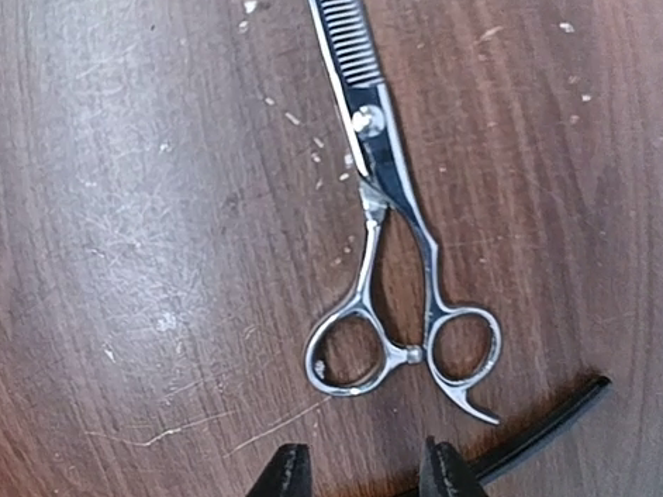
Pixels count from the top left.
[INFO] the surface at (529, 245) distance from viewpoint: 130 millimetres
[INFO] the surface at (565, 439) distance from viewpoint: 145 millimetres
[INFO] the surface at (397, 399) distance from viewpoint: 139 millimetres
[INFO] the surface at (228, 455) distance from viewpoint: 142 millimetres
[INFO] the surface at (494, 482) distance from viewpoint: 147 millimetres
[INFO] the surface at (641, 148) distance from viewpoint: 124 millimetres
